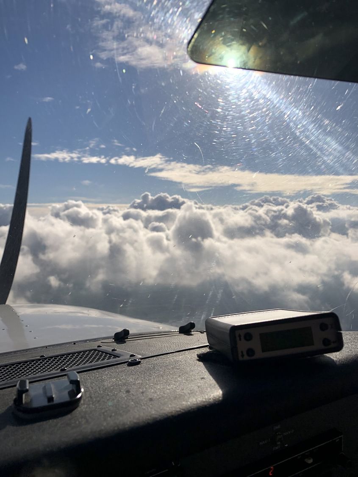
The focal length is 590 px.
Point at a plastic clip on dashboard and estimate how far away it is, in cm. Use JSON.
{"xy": [47, 397], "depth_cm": 59.1}
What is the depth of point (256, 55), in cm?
86.0
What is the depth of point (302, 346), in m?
0.689
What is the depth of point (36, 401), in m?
0.588
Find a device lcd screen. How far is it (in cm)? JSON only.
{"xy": [286, 339], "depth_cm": 68.2}
